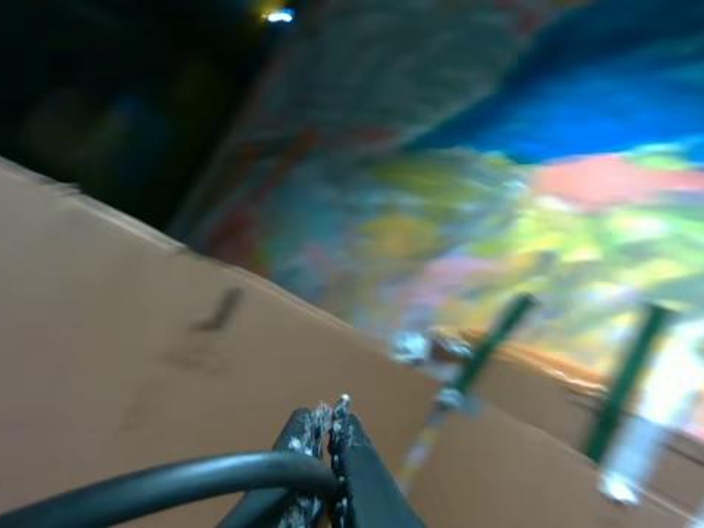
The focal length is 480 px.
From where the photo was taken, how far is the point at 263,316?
0.696 m

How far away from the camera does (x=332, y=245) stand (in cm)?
157.6

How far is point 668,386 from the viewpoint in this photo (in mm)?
878

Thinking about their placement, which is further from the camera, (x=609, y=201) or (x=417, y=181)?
(x=417, y=181)

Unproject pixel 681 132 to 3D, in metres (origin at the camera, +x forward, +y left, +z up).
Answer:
(0.994, -0.671, 0.268)

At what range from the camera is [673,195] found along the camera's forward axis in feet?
3.356

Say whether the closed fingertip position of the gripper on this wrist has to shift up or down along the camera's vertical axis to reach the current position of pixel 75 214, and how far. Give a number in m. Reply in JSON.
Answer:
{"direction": "up", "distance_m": 0.086}

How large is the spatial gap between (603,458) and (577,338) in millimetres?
236

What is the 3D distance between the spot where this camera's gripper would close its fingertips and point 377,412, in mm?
893

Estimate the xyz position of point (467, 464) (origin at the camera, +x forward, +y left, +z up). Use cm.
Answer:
(102.0, -24.4, -42.6)

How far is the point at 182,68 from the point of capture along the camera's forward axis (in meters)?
2.245

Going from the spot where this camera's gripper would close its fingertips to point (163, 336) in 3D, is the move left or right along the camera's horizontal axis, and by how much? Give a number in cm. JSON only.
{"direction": "left", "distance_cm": 23.5}

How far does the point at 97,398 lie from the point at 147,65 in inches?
79.55

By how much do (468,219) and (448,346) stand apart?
374 mm

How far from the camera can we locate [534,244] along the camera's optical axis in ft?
3.876

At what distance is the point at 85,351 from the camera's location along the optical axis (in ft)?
1.756

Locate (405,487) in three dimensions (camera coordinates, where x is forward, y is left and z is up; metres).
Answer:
(1.074, -0.120, -0.503)

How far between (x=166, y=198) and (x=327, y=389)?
1.814 metres

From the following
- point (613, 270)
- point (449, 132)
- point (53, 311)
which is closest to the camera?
point (53, 311)

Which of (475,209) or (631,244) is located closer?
(631,244)

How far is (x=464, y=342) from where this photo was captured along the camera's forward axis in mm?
1145

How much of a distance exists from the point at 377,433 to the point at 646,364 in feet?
1.727

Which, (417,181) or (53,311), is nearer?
(53,311)

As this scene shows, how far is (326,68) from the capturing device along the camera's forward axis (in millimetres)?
1972

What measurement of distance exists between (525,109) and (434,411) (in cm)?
79.0

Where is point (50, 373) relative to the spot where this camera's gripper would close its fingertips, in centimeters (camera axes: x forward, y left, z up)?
(42.1, 33.2, -8.9)

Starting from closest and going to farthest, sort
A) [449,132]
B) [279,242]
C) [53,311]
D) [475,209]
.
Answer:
[53,311] < [475,209] < [449,132] < [279,242]
